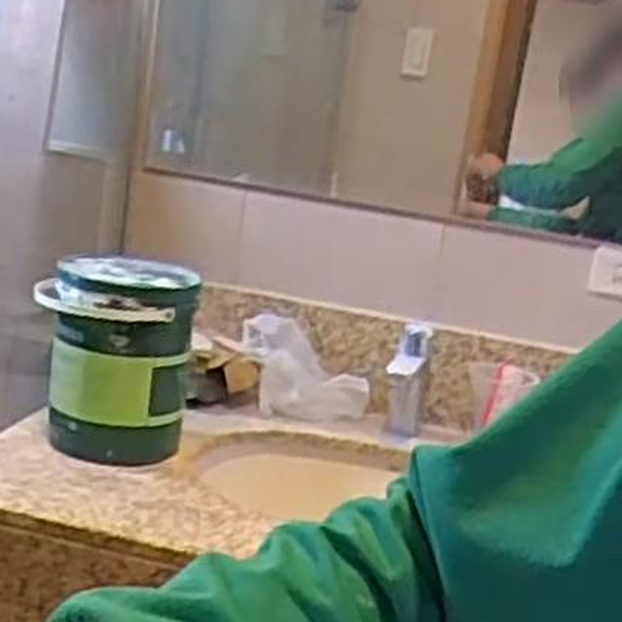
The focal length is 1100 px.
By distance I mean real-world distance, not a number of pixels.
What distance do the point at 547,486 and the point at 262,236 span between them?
1.411 meters

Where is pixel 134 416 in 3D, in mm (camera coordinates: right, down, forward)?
(-223, 134, 1381)

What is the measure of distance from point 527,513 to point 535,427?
3.1cm

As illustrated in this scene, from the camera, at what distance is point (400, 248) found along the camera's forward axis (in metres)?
1.812

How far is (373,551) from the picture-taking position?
0.406 m

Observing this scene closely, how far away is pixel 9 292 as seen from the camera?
5.983ft

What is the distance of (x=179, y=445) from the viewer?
145.6 cm

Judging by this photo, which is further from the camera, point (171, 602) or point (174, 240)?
point (174, 240)

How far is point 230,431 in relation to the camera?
1557 mm

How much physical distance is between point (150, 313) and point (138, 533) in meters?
0.283

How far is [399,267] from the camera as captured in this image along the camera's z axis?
1.827 m

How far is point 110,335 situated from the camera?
1.340m

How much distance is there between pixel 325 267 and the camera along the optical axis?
180.2cm

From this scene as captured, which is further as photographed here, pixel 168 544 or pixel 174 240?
pixel 174 240

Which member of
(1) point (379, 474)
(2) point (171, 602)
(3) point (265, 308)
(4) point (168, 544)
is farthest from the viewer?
(3) point (265, 308)

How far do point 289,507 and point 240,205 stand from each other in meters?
0.504

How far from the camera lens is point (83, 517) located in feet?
3.955

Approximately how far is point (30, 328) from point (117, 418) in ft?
1.271

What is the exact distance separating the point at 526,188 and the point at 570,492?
2491 mm

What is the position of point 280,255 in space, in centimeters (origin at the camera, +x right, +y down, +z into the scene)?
(-4.9, -8.9, 178.8)

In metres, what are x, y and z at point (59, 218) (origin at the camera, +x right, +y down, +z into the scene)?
(-0.422, -0.155, 1.859)

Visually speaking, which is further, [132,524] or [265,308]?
[265,308]

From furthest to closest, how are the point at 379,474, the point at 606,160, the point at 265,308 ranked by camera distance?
the point at 606,160, the point at 265,308, the point at 379,474
